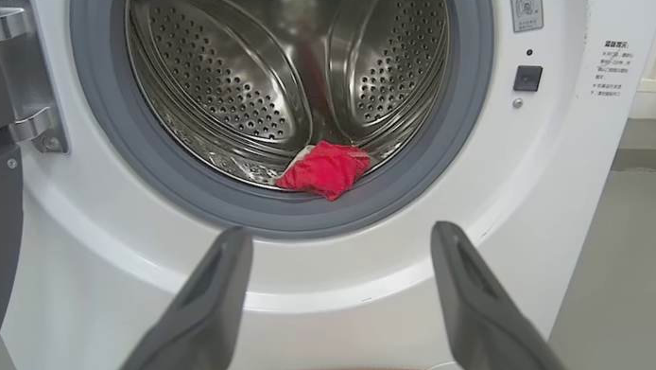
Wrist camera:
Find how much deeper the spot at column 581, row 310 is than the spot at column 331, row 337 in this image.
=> 29.3 cm
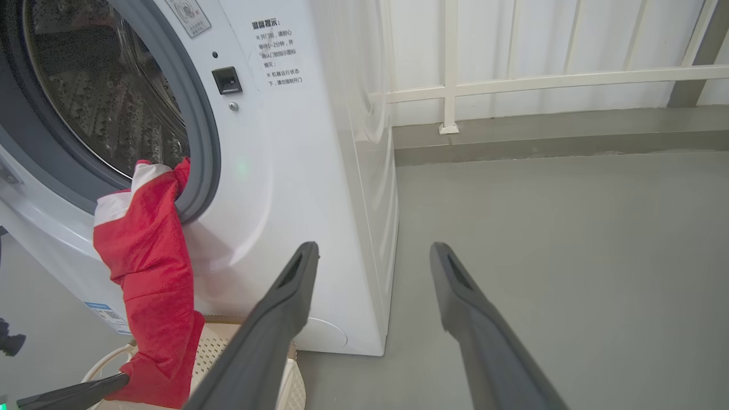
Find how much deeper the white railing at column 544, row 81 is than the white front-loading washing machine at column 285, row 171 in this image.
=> 71.4 cm
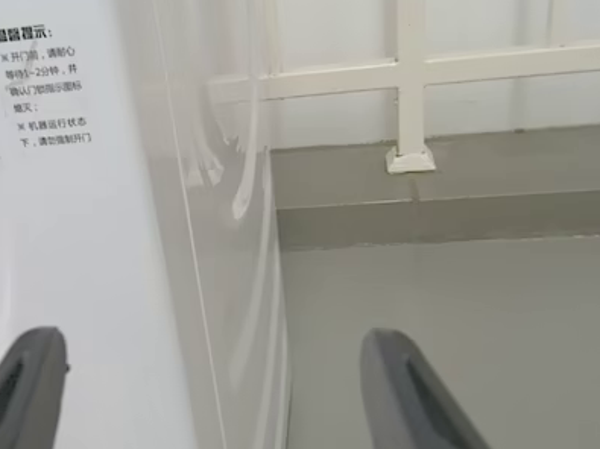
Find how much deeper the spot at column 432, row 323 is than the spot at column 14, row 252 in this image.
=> 64.3 cm
